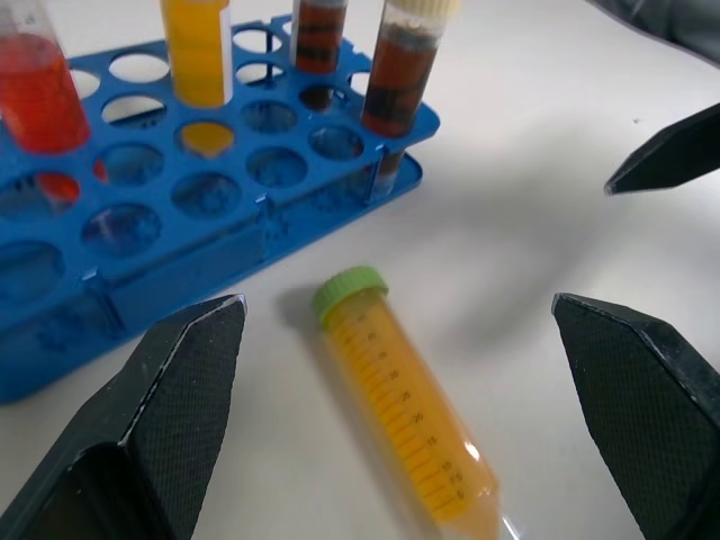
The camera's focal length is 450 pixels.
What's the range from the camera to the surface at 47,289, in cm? 15.5 cm.
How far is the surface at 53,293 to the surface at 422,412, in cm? 13.6 cm.
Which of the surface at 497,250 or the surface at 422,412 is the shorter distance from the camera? The surface at 422,412.
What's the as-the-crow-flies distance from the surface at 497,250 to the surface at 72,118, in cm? 21.8 cm.
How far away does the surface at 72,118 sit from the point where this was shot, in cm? 18.3 cm.
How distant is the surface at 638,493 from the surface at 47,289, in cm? 17.8 cm.
